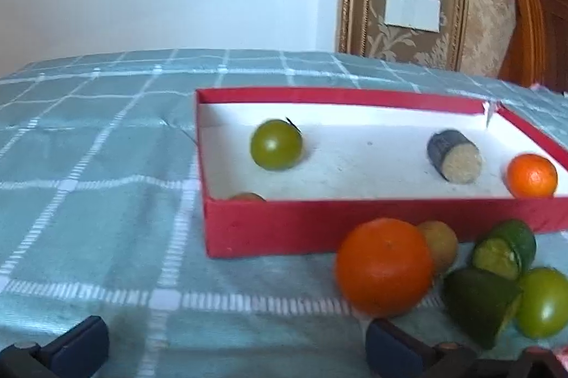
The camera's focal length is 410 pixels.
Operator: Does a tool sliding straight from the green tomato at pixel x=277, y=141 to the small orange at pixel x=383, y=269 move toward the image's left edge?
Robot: no
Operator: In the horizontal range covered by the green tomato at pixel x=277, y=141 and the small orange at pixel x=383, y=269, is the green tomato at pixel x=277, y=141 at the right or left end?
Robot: left
